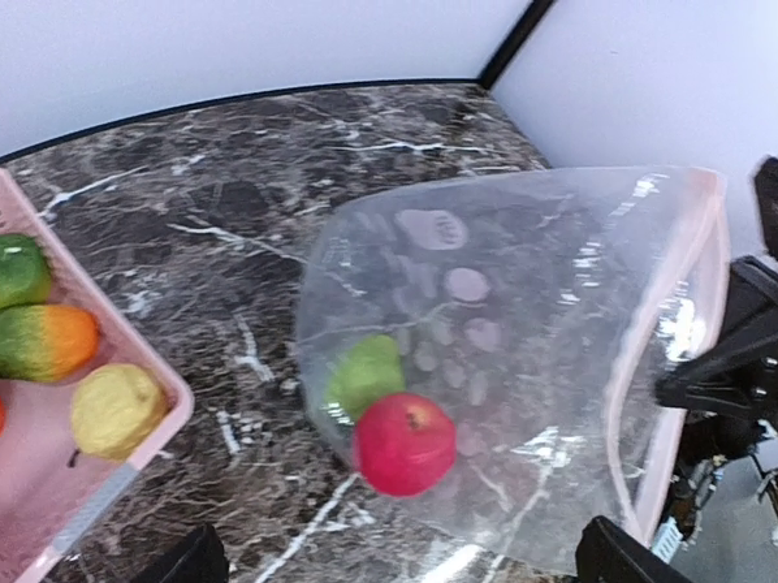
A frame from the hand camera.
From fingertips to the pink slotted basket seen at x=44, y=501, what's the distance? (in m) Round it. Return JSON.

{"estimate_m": 0.33}

